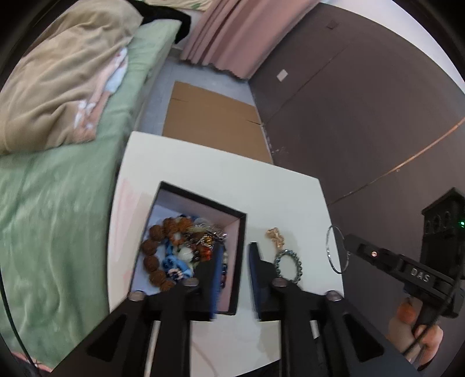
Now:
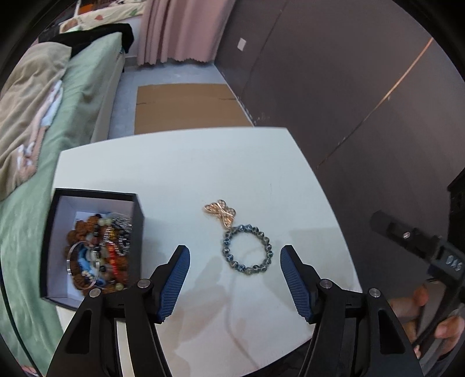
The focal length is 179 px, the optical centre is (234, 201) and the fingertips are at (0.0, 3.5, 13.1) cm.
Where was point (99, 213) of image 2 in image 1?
[185, 214]
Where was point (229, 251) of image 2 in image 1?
[277, 267]
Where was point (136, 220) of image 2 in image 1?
[240, 235]
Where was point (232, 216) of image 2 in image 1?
[282, 242]
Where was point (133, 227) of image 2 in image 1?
[235, 239]
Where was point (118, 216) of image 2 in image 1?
[204, 222]
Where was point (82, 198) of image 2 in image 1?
[181, 197]
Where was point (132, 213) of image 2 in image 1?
[238, 228]
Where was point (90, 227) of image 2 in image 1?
[183, 228]
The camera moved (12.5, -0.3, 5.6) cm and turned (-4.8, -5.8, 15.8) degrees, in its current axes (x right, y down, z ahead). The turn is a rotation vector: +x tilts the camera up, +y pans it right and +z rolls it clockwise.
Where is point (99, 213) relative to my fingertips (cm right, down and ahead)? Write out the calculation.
In image 1: (185, 214)
Lens distortion: too large to triangulate
Depth by eye: about 16.9 cm
Right of the camera: about -16.0 cm
Down from the camera: about 1.4 cm
Offset = (right, down, depth) - fingertips = (-16.0, 1.4, 16.9) - (0.0, 3.5, 13.1) = (-16.0, -2.1, 3.8) cm
If I closed now, would that point be between the fingertips? no
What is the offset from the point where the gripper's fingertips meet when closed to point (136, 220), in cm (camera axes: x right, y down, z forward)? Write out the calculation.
In image 1: (240, 235)
Lens distortion: too large to triangulate
Depth by eye: about 15.2 cm
Right of the camera: about -9.3 cm
Down from the camera: about 1.8 cm
Offset = (right, down, depth) - fingertips = (-9.3, 1.8, 15.2) - (0.0, 3.5, 13.1) = (-9.3, -1.7, 2.1) cm
If I closed now, would that point be between the fingertips? no
